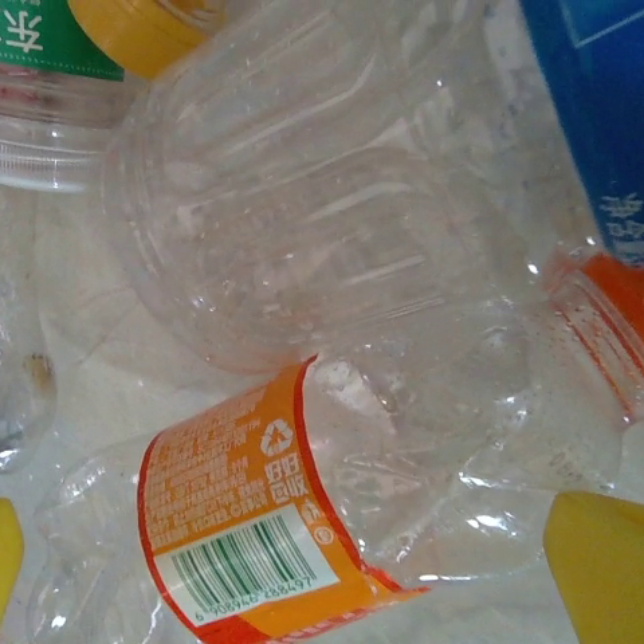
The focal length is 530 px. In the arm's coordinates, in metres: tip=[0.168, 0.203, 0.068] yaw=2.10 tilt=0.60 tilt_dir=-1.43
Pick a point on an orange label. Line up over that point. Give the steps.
Orange label: at (293, 593)
Spot straight below the gripper: (398, 408)
Offset right in the picture ≈ 0.004 m
Offset up in the picture ≈ -0.011 m
Picture right, in the arm's axes = (cos(yaw), sin(yaw)) = (cos(2.10), sin(2.10)) = (-0.505, 0.863)
Picture up, in the arm's axes = (-sin(yaw), cos(yaw)) = (-0.863, -0.505)
Move = offset right · picture right + offset up · picture up = 0.004 · (-0.505, 0.863) + (-0.011) · (-0.863, -0.505) = (0.007, 0.009) m
Target = tip + move = (0.168, 0.203) + (0.007, 0.009) = (0.175, 0.212) m
Length of the move = √(0.007² + 0.009²) = 0.011 m
Lined up before the move (within 0.02 m)? 0.011 < 0.02, so yes
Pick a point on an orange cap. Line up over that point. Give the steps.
Orange cap: at (140, 34)
Spot straight below the gripper: (398, 408)
Offset right in the picture ≈ -0.041 m
Offset up in the picture ≈ 0.088 m
Picture right, in the arm's axes = (cos(yaw), sin(yaw)) = (cos(2.10), sin(2.10)) = (-0.505, 0.863)
Picture up, in the arm's axes = (-sin(yaw), cos(yaw)) = (-0.863, -0.505)
Move = offset right · picture right + offset up · picture up = -0.041 · (-0.505, 0.863) + 0.088 · (-0.863, -0.505) = (-0.055, -0.080) m
Target = tip + move = (0.168, 0.203) + (-0.055, -0.080) = (0.113, 0.123) m
Length of the move = √((-0.055)² + (-0.080)²) = 0.097 m
Lined up before the move (within 0.02 m)? 0.097 ≥ 0.02, so no
